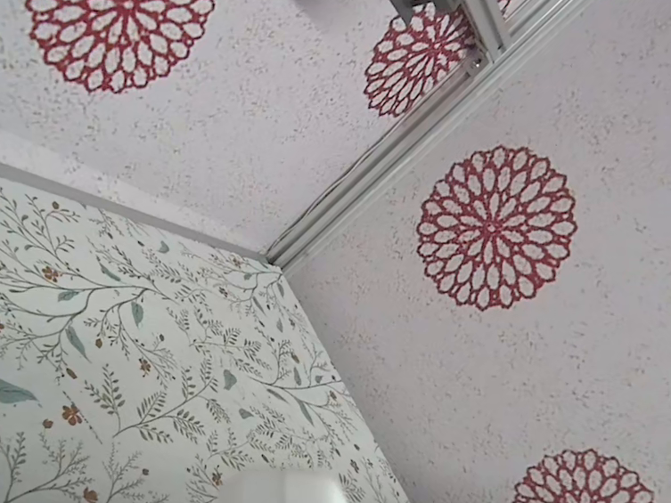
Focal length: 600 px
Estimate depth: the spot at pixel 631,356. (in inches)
29.8 inches
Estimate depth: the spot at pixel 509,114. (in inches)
34.3 inches
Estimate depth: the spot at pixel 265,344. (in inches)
28.4 inches
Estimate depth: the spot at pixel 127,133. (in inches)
25.4 inches
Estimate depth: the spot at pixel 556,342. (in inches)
31.3 inches
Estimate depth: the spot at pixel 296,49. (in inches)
27.4 inches
